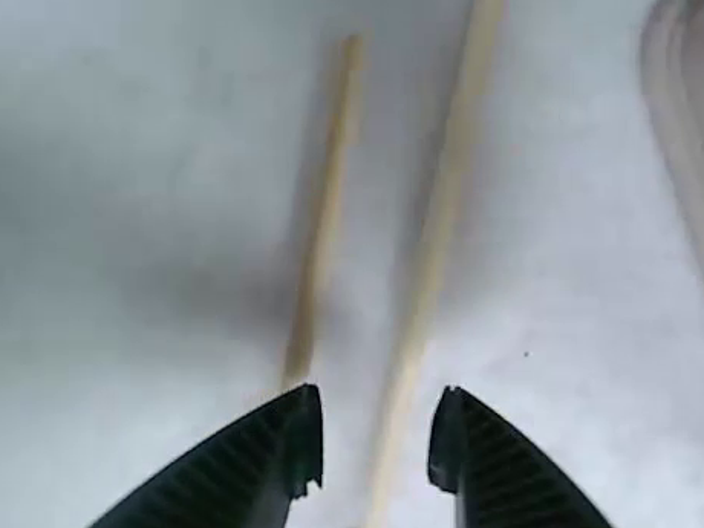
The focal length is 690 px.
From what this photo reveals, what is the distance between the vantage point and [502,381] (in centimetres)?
14.5

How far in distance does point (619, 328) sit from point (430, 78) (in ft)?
0.218

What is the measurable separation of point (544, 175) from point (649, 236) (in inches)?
1.09

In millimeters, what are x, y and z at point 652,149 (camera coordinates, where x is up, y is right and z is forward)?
(24, 62, 144)

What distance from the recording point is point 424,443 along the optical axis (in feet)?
0.474

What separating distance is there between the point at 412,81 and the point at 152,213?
0.055m

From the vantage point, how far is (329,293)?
137mm

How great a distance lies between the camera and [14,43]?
0.399ft

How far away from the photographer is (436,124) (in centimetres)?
13.6

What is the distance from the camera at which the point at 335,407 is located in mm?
140

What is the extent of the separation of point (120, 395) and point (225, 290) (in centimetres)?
2.9

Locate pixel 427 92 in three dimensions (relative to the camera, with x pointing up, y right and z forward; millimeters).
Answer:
(33, 15, 135)

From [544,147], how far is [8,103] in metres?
0.100

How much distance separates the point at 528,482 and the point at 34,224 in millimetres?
96

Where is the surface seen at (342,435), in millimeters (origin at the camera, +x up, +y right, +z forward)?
(-35, -2, 141)

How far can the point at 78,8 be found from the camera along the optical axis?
12.3 cm

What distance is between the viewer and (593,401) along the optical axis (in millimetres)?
149

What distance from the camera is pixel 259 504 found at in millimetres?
98
